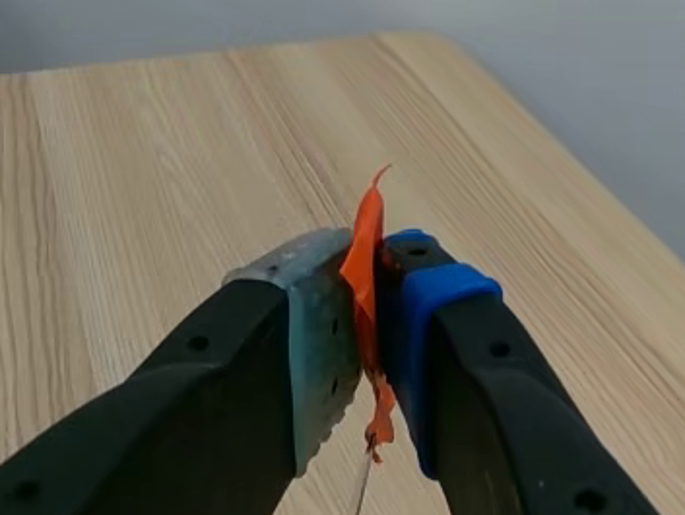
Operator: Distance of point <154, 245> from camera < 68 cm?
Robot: yep
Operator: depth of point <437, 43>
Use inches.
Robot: Around 30.3 in.
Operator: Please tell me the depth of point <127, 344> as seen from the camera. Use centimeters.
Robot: 45.5 cm.
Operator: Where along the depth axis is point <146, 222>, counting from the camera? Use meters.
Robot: Point <146, 222> sits about 0.535 m away.
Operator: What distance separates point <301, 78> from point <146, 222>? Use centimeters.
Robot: ~23.2 cm
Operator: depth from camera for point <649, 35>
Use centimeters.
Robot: 72.0 cm from the camera.
